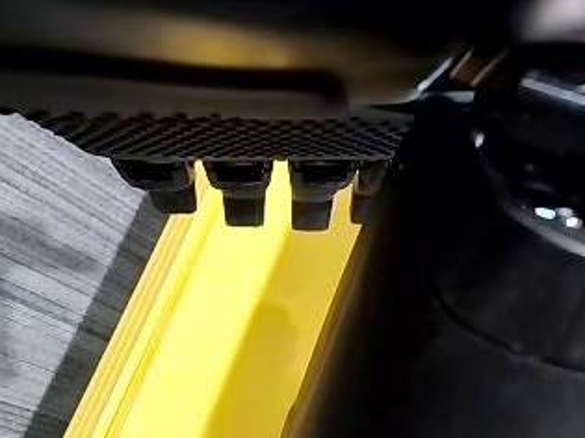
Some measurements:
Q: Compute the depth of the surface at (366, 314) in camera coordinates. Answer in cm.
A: 6.6 centimeters
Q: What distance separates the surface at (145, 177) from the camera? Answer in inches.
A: 5.9 inches
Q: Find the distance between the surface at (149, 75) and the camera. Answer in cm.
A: 6.1 centimeters
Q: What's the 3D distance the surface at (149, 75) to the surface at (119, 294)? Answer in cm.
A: 60.6 centimeters
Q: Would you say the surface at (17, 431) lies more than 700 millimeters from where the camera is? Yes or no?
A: no
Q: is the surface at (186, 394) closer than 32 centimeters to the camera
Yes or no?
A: no
